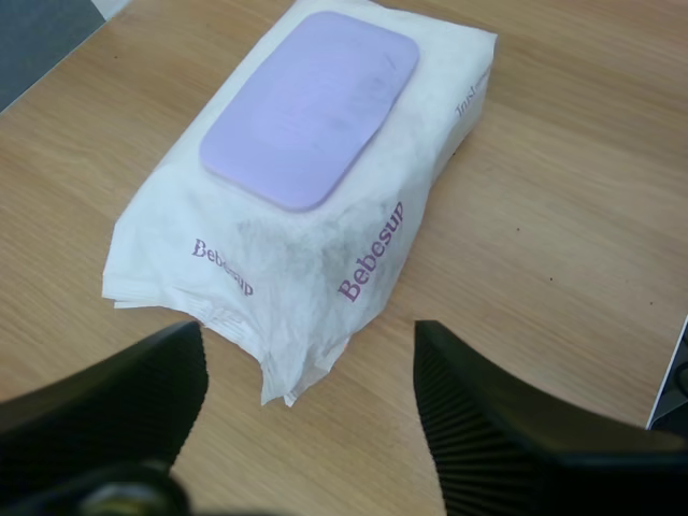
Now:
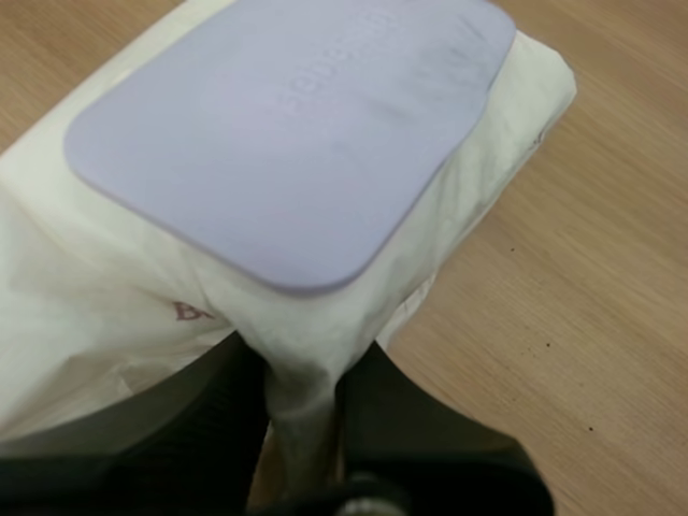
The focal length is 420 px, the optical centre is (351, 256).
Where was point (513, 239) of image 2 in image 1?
[489, 161]
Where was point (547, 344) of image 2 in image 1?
[517, 229]
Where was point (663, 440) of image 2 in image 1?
[611, 281]
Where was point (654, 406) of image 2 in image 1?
[604, 260]
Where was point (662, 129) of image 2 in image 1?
[631, 41]
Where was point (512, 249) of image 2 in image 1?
[488, 169]
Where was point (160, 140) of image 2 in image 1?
[242, 146]
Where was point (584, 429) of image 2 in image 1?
[546, 280]
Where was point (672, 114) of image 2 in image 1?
[643, 24]
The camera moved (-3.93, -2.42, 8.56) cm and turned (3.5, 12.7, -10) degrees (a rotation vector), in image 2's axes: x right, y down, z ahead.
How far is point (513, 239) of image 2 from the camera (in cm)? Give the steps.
Match in image 1: (489, 161)
Lens distortion: small
Without the rotation = (489, 161) rotated by (-3.5, -12.7, 10) degrees = (402, 208)
Parallax in x = 402 − 513 = -111 px
Pixels from centre = 402 − 351 = 51 px
Depth = (focal length × move right − pixels from centre × move ahead) ÷ parallax = (420 × (-3.93) − 51 × 8.56) ÷ (-111) = (-1650.6 − 436.56) ÷ (-111) = -2087.16 ÷ (-111) = 18.8 cm
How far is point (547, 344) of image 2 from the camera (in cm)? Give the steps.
Match in image 1: (517, 229)
Lens distortion: small
Without the rotation = (517, 229) rotated by (-3.5, -12.7, 10) degrees = (417, 275)
Parallax in x = 417 − 547 = -130 px
Pixels from centre = 417 − 351 = 66 px
Depth = (focal length × move right − pixels from centre × move ahead) ÷ parallax = (420 × (-3.93) − 66 × 8.56) ÷ (-130) = (-1650.6 − 564.96) ÷ (-130) = -2215.56 ÷ (-130) = 17.0 cm
